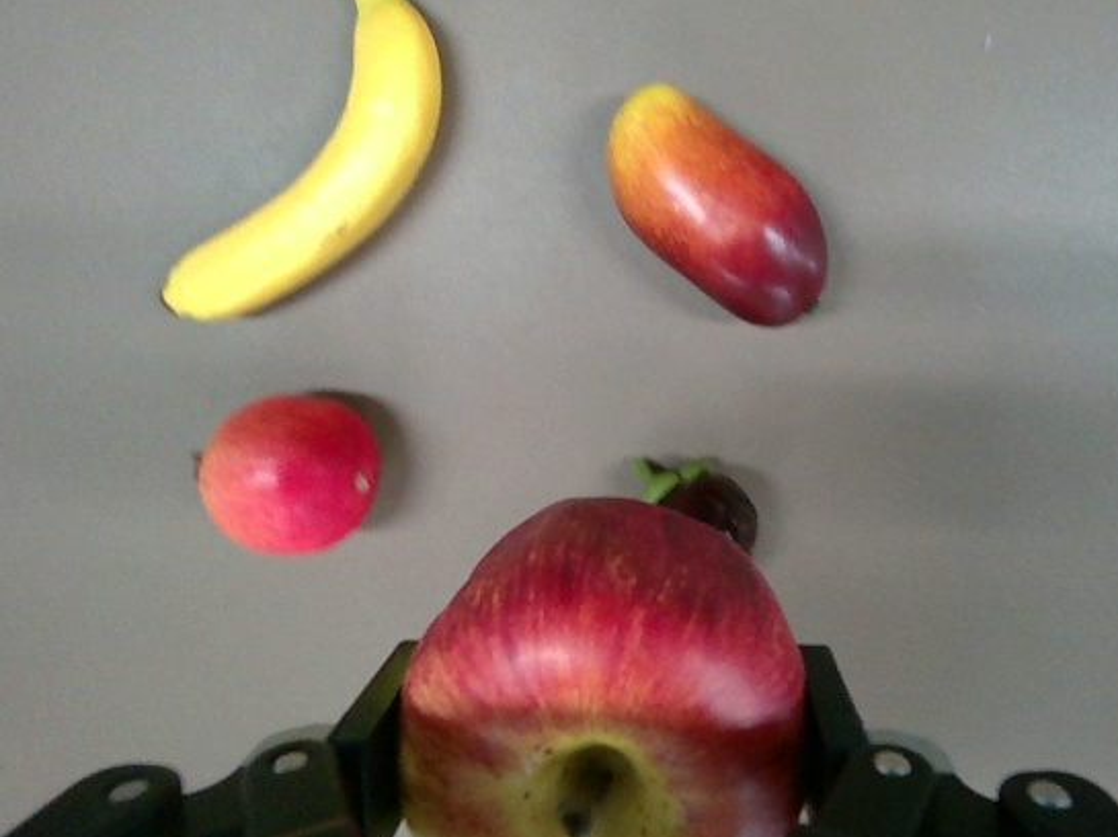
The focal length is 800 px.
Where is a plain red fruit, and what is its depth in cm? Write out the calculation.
Pixel: (290, 472)
Endpoints: (289, 396), (289, 554)
Apparent size = 554 - 396 = 158 px
Real size ≈ 7.4 cm
Depth = focal length × real size / apparent size = 800 × 7.4 / 158 = 37.5 cm
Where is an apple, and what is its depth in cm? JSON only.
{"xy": [600, 688], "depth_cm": 11.5}
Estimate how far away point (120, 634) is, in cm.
44.8
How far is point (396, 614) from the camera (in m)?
0.440
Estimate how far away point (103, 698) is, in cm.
45.7
